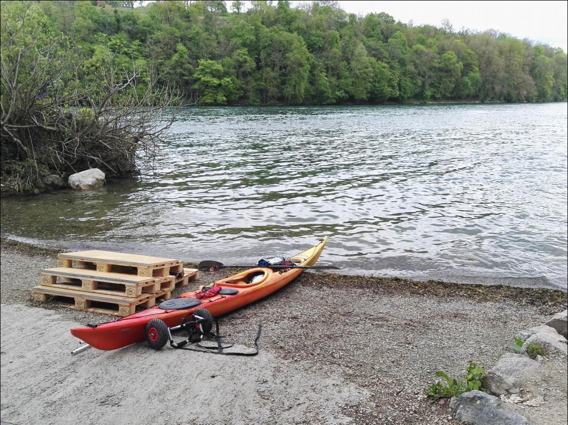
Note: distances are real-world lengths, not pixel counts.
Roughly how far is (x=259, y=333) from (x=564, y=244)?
7.96 meters

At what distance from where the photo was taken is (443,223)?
37.2ft

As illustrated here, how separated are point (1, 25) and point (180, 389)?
1366 cm

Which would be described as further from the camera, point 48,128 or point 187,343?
point 48,128

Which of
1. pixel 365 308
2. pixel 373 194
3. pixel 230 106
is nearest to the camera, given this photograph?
pixel 365 308

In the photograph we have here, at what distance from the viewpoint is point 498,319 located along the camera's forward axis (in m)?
6.10

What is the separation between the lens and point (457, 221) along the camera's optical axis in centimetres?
1147

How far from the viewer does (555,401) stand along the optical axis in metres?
3.71

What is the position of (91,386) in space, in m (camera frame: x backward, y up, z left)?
(-4.18, -1.60, 1.77)

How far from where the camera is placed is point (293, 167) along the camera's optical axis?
19.2 metres

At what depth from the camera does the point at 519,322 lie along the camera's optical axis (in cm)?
598

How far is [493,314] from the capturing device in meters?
6.26

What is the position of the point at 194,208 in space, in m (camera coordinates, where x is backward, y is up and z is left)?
(-12.61, 0.11, 2.49)

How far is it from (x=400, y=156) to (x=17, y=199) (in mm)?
16716

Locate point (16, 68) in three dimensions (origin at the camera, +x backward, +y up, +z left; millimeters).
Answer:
(-13070, 4142, 7671)

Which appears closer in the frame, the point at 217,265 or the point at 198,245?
the point at 217,265

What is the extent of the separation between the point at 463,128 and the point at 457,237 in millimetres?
29368

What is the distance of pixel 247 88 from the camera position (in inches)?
2803

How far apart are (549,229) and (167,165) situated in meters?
14.6

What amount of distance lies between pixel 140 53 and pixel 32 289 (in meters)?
66.2

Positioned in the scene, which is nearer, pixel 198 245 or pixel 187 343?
pixel 187 343

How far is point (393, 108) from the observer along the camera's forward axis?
66000 millimetres

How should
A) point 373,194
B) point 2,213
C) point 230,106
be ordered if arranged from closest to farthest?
point 2,213 → point 373,194 → point 230,106
